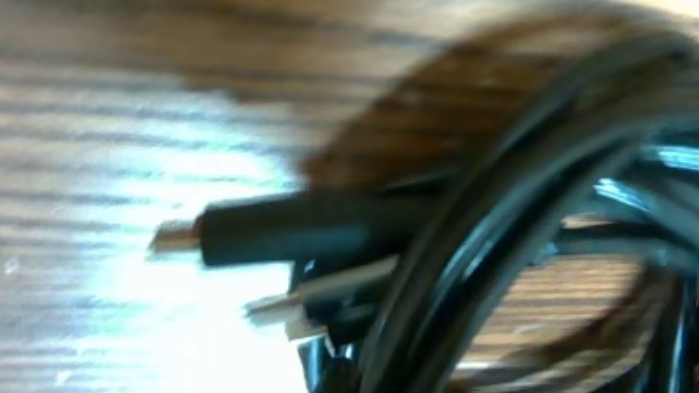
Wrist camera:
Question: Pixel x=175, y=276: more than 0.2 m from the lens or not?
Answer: no

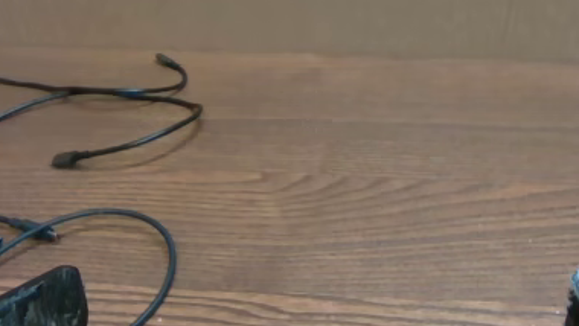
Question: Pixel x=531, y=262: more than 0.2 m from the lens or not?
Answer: yes

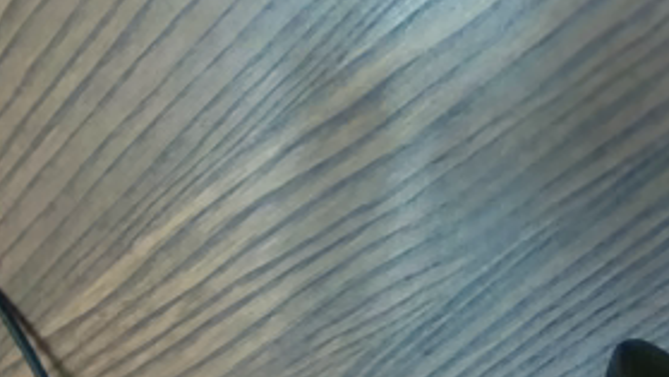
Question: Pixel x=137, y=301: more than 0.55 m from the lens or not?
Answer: no

